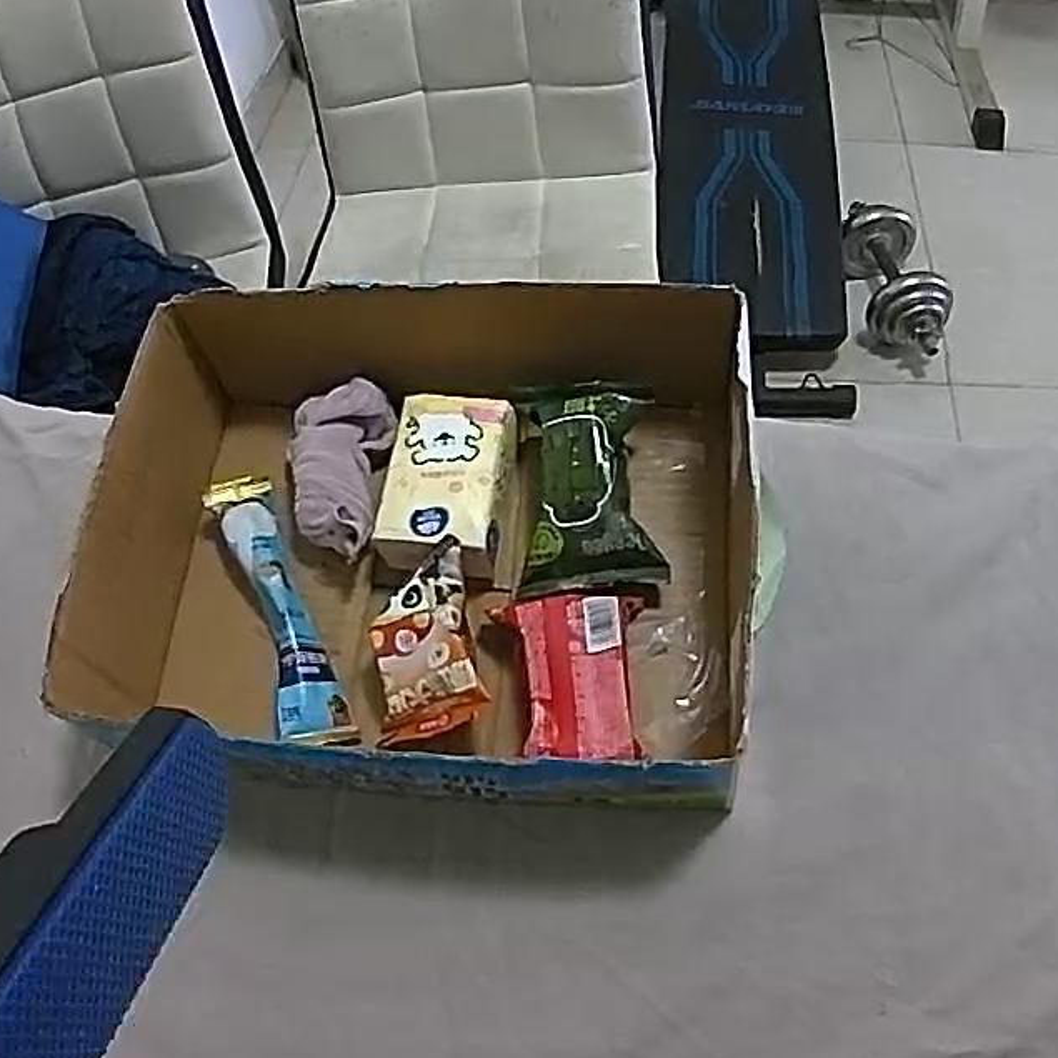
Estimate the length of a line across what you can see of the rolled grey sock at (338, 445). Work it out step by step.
Real size: about 10.0 cm
Edge pixels: (314, 548), (354, 377)
Size in the image = sqrt((354 - 314)^2 + (548 - 377)^2) = 176 px
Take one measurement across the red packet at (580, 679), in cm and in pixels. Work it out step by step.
Real size: about 4.9 cm
Edge pixels: (527, 685), (626, 675)
Size in the image = sqrt((626 - 527)^2 + (685 - 675)^2) = 100 px
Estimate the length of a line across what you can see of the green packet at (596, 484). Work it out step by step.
Real size: about 10.9 cm
Edge pixels: (595, 591), (598, 388)
Size in the image = sqrt((598 - 595)^2 + (591 - 388)^2) = 203 px
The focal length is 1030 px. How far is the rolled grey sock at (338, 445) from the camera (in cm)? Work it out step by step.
Distance from the camera = focal length * real size / size in the image = 1030 * 10.0 / 176 = 58.5 cm
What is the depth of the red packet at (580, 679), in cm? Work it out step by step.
Distance from the camera = focal length * real size / size in the image = 1030 * 4.9 / 100 = 50.5 cm
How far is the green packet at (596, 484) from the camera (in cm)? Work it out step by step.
Distance from the camera = focal length * real size / size in the image = 1030 * 10.9 / 203 = 55.3 cm
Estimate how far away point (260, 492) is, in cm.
56.4
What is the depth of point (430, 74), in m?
1.08
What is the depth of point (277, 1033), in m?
0.40
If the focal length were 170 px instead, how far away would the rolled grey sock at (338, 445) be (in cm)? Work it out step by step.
Distance from the camera = focal length * real size / size in the image = 170 * 10.0 / 176 = 9.7 cm
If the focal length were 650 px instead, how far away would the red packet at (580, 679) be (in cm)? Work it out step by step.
Distance from the camera = focal length * real size / size in the image = 650 * 4.9 / 100 = 31.9 cm
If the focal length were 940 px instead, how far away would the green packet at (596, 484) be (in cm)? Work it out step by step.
Distance from the camera = focal length * real size / size in the image = 940 * 10.9 / 203 = 50.5 cm
